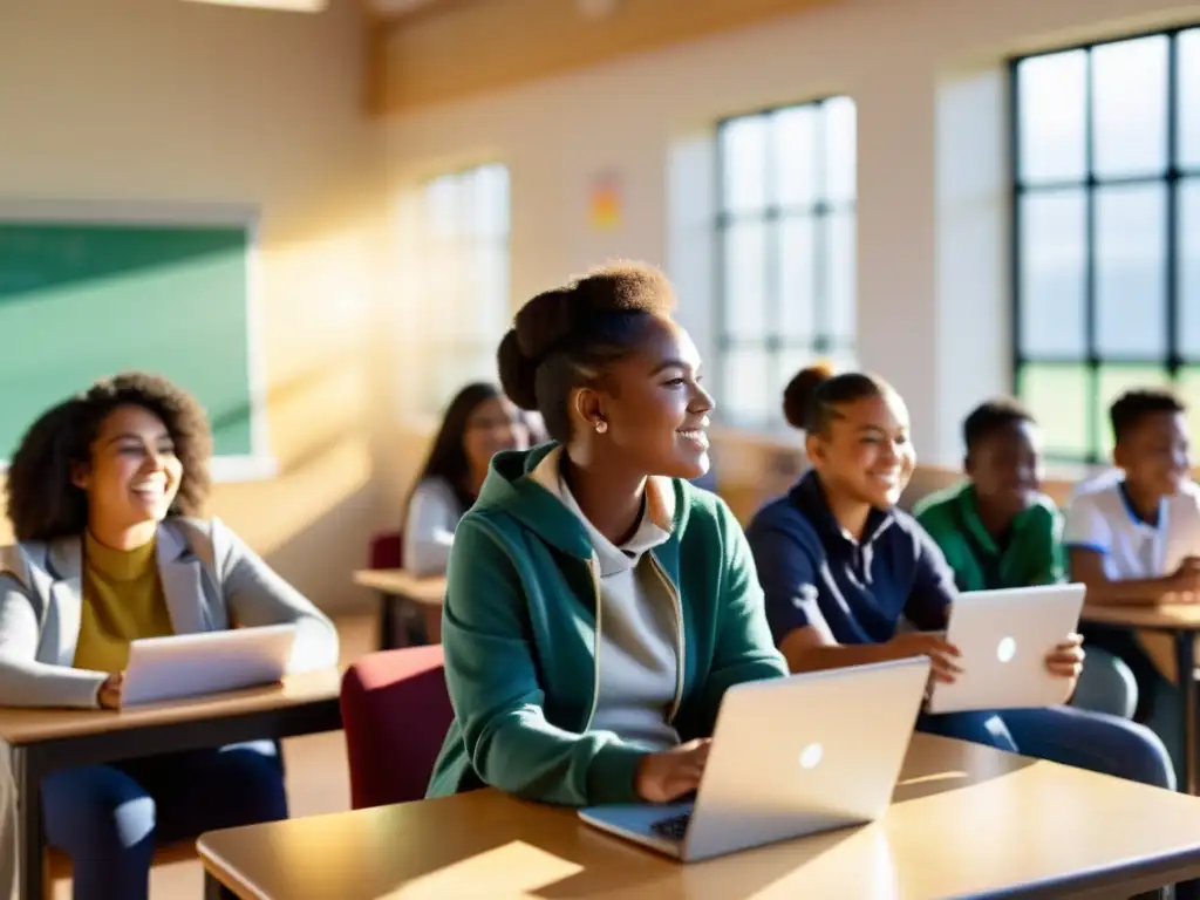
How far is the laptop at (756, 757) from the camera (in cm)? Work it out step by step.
Edges: (578, 812), (911, 735)
Actual size ~ 37.2 cm
Apparent size = sqrt((911 - 578)**2 + (812 - 735)**2) = 342 px
Focal length ~ 1690 px
Depth = focal length * actual size / apparent size = 1690 * 37.2 / 342 = 183.8 cm
